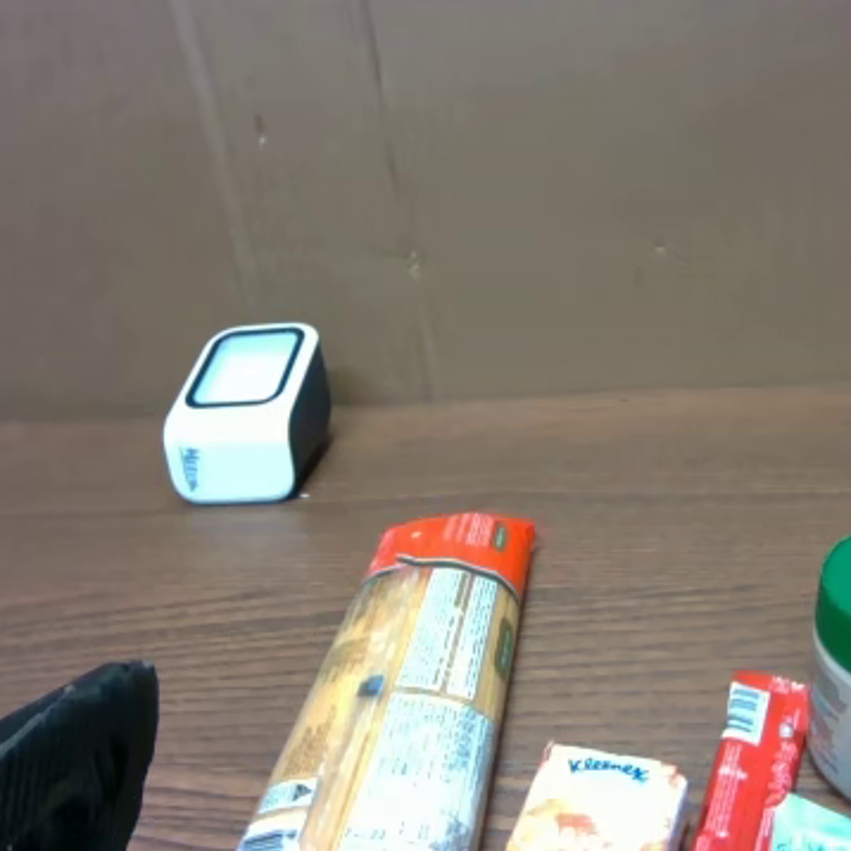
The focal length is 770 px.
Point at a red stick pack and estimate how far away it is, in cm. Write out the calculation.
Position in the image: (759, 757)
Opposite edges: (715, 761), (794, 779)
Size in the image = √((794 − 715)² + (779 − 761)²) = 81 px
True size ≈ 2.8 cm
Depth = focal length × true size ÷ size in the image = 770 × 2.8 ÷ 81 = 26.6 cm
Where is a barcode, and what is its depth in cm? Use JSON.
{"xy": [749, 700], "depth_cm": 31.4}
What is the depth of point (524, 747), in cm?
31.6
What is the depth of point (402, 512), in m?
0.496
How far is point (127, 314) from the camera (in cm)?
66.1
